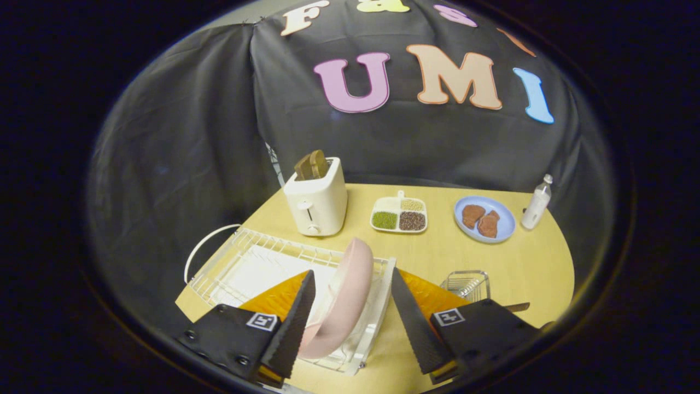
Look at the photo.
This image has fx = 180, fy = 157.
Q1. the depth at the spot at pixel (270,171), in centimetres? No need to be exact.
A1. 80 cm.

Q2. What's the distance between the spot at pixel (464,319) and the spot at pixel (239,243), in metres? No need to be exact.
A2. 0.60 m.

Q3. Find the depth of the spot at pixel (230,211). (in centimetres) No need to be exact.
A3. 63 cm.

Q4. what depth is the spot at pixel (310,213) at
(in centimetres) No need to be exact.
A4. 42 cm.

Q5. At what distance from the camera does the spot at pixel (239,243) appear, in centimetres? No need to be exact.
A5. 48 cm.

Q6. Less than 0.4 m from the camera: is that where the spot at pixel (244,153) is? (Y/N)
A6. N.

